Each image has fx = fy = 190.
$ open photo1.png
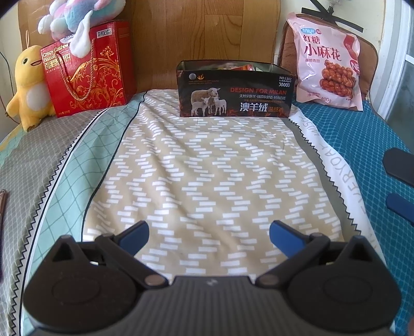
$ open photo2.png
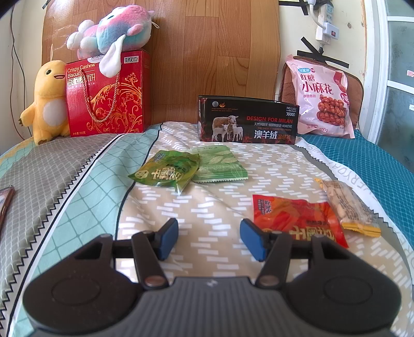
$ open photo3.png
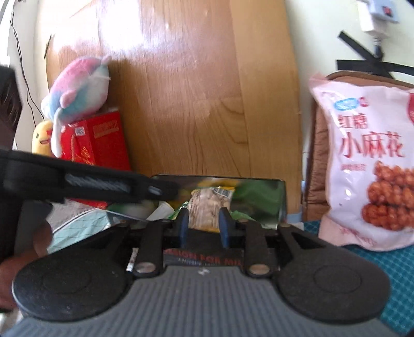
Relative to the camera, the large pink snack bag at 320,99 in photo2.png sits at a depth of 42.0 cm.
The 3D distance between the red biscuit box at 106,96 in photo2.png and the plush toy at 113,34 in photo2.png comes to 14.6 cm.
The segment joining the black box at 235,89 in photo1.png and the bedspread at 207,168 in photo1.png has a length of 15.0 cm.
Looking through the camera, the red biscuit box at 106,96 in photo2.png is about 36.2 cm away.
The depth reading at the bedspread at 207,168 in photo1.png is 22.4 cm.
